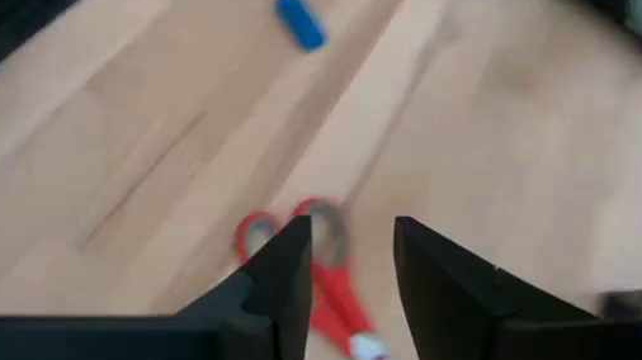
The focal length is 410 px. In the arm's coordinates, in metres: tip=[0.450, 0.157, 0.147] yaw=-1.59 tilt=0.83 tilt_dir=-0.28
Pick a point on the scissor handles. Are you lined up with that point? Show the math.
Scissor handles: pixel (338, 278)
Where the gripper would land if lowered vertically: (259, 295)
Error right in the picture ≈ 0.047 m
Error up in the picture ≈ 0.012 m
Picture right, in the arm's axes = (cos(yaw), sin(yaw)) = (cos(-1.59), sin(-1.59)) = (-0.019, -1.000)
Picture up, in the arm's axes = (-sin(yaw), cos(yaw)) = (1.000, -0.019)
Move = error right * picture right + error up * picture up = 0.047 * (-0.019, -1.000) + 0.012 * (1.000, -0.019) = (0.011, -0.047) m
Target = tip + move = (0.450, 0.157) + (0.011, -0.047) = (0.461, 0.110) m
Distance to move = sqrt(0.011^2 + (-0.047)^2) = 0.048 m
Lined up (within 0.02 m)? 0.048 >= 0.02, so no
